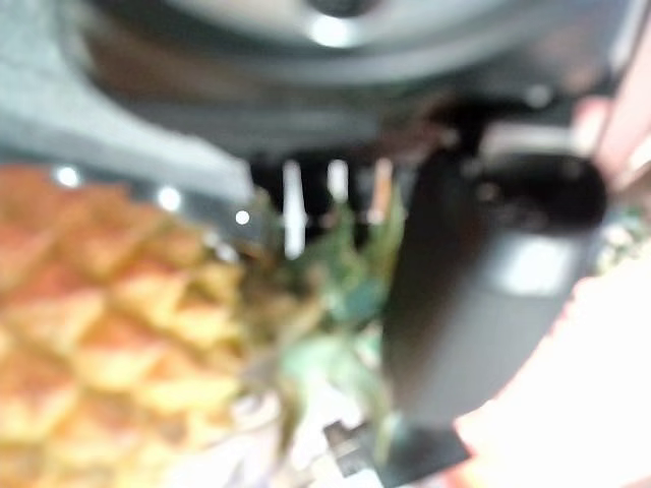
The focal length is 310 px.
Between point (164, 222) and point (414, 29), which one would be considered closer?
point (414, 29)

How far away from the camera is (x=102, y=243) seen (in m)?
0.076

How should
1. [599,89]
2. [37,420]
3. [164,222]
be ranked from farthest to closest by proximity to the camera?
[164,222], [37,420], [599,89]

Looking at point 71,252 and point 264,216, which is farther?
point 264,216

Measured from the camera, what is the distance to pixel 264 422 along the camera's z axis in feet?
0.323

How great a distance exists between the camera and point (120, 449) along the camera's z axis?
0.065 metres

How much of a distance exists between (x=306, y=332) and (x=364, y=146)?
0.062 metres

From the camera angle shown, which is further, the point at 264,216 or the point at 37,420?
the point at 264,216

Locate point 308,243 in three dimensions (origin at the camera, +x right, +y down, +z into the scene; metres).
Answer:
(-0.012, -0.005, 0.115)

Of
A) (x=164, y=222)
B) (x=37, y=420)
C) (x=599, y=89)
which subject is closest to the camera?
(x=599, y=89)

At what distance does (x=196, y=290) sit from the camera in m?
0.087

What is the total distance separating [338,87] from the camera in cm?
4.7

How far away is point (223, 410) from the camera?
0.088 metres

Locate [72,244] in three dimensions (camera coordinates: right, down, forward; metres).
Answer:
(-0.064, -0.003, 0.073)

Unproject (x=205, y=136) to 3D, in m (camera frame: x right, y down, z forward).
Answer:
(-0.027, -0.024, 0.061)

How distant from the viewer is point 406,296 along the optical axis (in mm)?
66

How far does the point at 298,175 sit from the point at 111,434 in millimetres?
88

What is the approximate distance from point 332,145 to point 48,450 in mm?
85

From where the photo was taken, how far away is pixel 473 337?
0.057 meters

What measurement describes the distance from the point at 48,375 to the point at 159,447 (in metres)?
0.028

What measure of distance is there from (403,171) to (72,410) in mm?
106

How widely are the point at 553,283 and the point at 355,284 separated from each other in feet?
0.211

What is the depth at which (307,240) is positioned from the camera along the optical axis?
116mm
